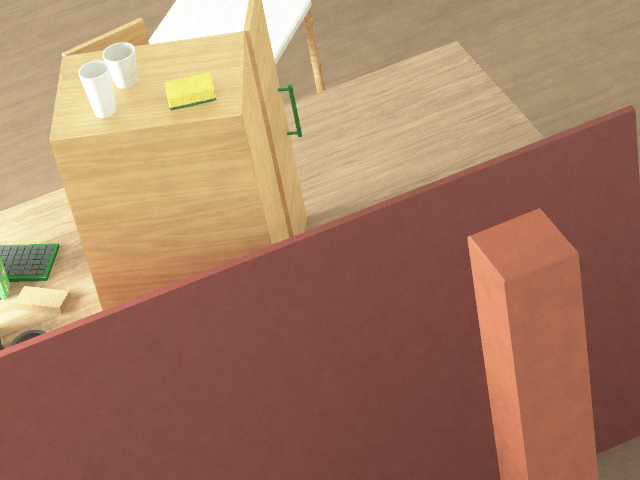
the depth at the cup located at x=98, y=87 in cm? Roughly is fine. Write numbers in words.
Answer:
three hundred ninety centimetres
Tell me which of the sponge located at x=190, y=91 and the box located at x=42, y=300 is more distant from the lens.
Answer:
the box
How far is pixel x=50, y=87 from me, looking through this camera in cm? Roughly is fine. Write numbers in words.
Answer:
six hundred fifty-two centimetres
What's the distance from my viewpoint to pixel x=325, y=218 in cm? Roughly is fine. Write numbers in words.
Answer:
four hundred seventy-two centimetres
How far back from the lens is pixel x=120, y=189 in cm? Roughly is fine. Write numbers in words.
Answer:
four hundred two centimetres
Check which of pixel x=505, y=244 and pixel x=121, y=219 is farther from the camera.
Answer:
pixel x=121, y=219
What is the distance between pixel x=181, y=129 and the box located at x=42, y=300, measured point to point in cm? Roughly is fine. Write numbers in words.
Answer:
eighty-eight centimetres
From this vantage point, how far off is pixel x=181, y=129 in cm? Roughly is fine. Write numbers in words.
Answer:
three hundred ninety-one centimetres
